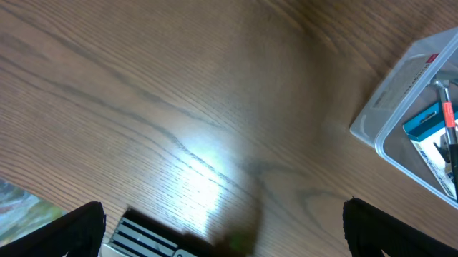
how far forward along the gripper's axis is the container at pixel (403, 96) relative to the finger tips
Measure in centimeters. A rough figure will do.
18 cm
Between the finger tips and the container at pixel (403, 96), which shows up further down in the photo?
the finger tips
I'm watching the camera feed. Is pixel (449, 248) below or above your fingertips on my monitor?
below
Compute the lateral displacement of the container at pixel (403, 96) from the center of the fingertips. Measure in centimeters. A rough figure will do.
right by 20 cm
